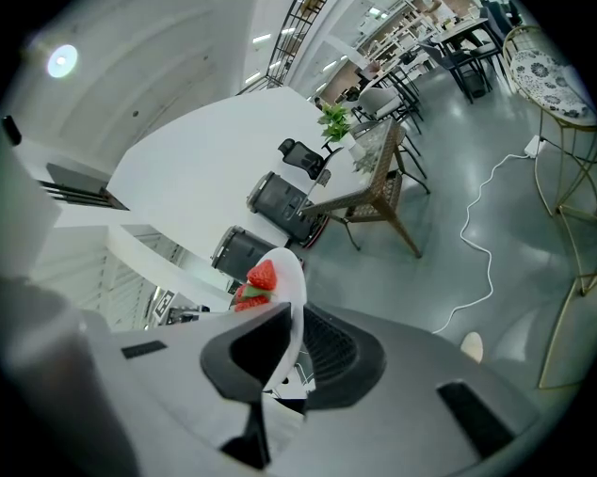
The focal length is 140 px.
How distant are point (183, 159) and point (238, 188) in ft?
3.64

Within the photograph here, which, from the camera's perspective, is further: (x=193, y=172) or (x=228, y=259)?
(x=193, y=172)

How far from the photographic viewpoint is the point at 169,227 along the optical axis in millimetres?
1857

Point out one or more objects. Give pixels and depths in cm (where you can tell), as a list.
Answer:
- plate [290,281]
- strawberries [259,279]: 13.8 cm

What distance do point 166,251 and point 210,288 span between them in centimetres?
334.1

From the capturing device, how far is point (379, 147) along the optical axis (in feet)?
1.81

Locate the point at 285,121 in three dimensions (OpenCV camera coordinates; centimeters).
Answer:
(-23.0, -212.3, 214.6)

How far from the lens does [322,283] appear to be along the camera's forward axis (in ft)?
4.63

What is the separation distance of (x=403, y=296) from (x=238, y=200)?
229.8 cm

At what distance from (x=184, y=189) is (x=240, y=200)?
96.8 cm

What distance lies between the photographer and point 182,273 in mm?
1381

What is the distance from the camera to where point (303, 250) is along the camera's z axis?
2094mm

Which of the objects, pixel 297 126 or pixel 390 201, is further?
pixel 297 126

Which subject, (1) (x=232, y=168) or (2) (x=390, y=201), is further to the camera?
(1) (x=232, y=168)

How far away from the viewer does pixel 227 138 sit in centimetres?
190.8

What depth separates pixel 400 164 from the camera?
744mm

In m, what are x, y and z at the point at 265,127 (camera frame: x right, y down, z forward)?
(-0.577, -1.920, 2.051)

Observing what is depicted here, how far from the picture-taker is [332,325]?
2.82 inches
